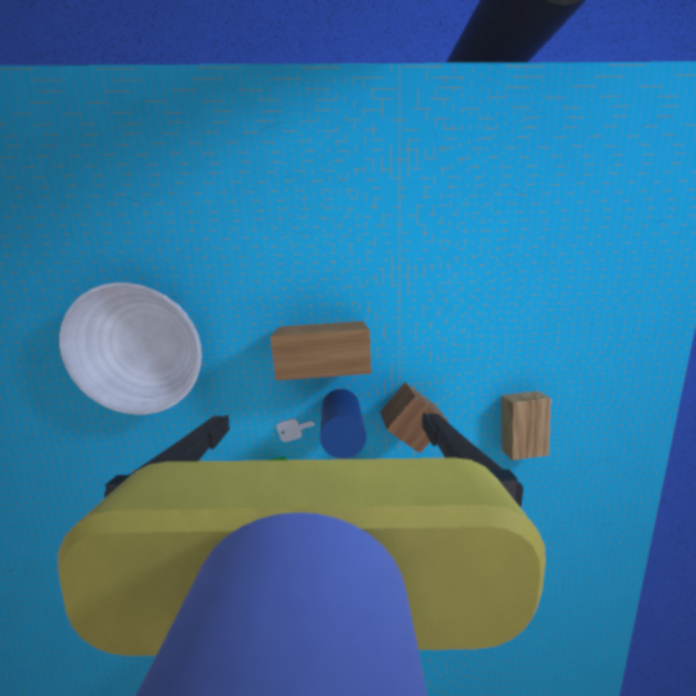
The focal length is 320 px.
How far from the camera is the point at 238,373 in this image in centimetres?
37.2

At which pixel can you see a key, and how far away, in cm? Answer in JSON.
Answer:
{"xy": [292, 429], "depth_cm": 38.8}

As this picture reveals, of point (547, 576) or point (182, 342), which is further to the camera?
point (547, 576)

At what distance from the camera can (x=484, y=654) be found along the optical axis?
49.1cm

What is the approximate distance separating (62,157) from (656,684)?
256.6cm

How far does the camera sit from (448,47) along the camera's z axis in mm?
835

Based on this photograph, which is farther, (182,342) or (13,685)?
(13,685)

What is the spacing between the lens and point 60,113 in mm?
306

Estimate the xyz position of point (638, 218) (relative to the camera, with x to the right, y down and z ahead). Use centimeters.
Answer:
(32.4, -14.5, 35.9)

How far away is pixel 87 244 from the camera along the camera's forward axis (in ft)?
1.092

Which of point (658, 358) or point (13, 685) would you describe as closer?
point (658, 358)

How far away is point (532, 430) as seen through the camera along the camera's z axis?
0.382m

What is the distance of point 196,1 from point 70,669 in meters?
1.334

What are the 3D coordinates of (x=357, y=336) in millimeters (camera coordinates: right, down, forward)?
(9, -11, 309)

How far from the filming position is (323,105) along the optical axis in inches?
12.50

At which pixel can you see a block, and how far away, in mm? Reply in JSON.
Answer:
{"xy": [321, 351], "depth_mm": 310}

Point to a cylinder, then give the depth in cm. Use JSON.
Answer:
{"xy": [342, 424], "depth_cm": 31.1}

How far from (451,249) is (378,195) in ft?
0.323

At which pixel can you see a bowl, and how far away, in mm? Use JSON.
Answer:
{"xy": [131, 348], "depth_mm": 355}

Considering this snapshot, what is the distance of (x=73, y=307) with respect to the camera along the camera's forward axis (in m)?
0.309

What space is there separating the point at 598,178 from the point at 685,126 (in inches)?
3.99
